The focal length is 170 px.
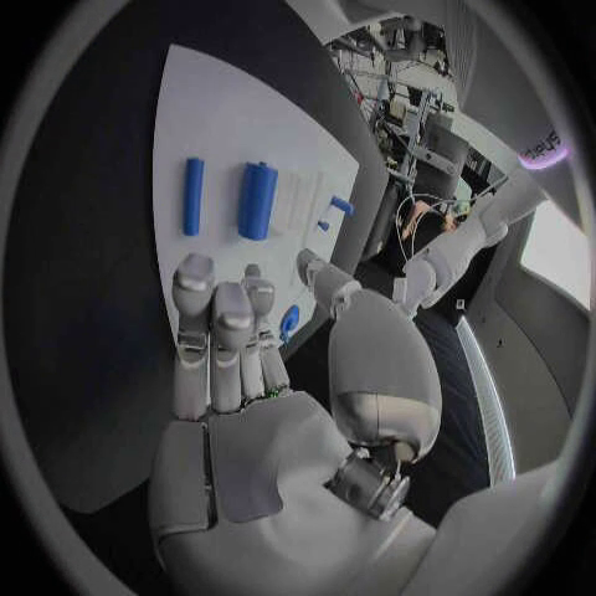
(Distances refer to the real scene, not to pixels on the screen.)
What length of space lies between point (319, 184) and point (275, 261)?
0.422ft

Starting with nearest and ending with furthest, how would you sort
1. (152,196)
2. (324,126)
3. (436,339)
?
(152,196)
(324,126)
(436,339)

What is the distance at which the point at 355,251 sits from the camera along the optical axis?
650 millimetres

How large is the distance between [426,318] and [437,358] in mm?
683

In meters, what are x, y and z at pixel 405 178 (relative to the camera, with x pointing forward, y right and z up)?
(0.943, 0.820, 0.700)

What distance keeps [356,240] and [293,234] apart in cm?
42.3

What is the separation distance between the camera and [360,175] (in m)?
0.38

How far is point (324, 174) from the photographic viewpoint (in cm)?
25.5

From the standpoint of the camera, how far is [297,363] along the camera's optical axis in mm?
1051

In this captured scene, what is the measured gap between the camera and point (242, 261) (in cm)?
20.7

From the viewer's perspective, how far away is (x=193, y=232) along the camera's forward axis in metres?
0.12

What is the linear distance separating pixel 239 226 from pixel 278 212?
0.225 feet

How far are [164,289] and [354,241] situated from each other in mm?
589

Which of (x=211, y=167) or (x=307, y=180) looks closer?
(x=211, y=167)

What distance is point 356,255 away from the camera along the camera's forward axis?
69.2cm

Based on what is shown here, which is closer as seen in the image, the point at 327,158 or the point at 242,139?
the point at 242,139

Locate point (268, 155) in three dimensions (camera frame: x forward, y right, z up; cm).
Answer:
(16.3, -2.8, 12.9)

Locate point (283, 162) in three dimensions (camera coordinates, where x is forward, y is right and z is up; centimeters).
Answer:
(18.2, -1.2, 13.5)

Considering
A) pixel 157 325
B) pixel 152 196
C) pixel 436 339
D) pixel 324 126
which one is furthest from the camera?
pixel 436 339

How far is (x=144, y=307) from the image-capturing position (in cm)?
12.6

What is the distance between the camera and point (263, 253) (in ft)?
0.76

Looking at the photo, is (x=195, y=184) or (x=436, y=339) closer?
(x=195, y=184)

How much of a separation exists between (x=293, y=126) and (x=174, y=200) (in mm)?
155
